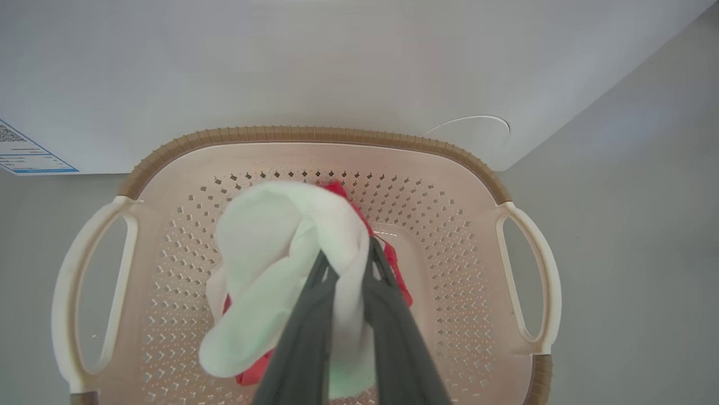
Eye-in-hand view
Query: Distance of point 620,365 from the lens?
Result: 31.3 centimeters
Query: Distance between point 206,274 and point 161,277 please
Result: 5.7 centimeters
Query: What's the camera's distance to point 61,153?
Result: 21.9 centimeters
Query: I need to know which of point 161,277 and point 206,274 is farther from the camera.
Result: point 206,274
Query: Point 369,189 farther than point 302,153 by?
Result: 5.0 centimeters
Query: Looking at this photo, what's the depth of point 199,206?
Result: 22.4 centimeters
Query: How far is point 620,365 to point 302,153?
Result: 44.4 centimeters
